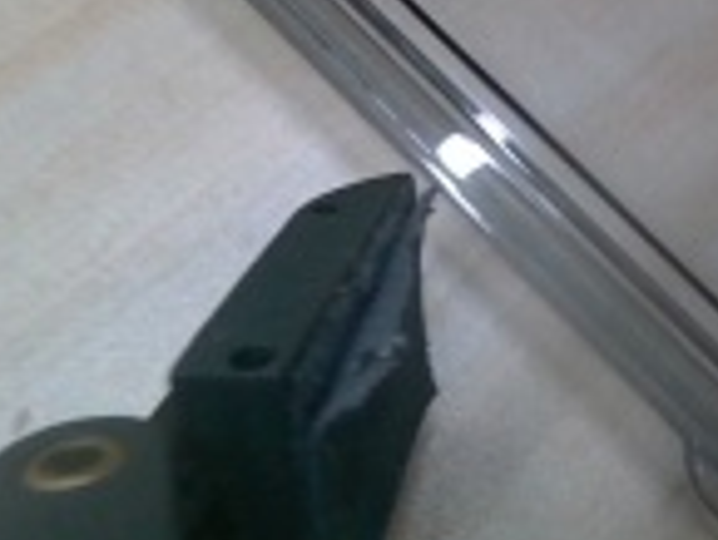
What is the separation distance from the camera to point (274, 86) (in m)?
0.123

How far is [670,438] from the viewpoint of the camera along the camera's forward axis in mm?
111

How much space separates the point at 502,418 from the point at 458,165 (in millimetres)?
29

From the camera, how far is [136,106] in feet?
0.400

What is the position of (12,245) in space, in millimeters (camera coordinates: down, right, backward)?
(-3, -33, -117)

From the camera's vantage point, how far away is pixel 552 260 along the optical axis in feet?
0.384

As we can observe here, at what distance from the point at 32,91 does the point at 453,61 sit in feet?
0.147

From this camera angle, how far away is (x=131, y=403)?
0.112 m

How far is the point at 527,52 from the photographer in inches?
4.92

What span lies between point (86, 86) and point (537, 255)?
0.170ft

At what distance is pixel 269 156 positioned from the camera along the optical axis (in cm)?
12.0

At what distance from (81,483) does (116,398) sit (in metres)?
0.046

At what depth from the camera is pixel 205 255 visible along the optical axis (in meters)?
0.117

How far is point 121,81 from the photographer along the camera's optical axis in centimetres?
12.3

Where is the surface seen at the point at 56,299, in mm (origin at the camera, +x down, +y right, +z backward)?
(3, -29, -116)

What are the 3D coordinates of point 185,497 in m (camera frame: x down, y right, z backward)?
(0.013, -0.010, -0.069)
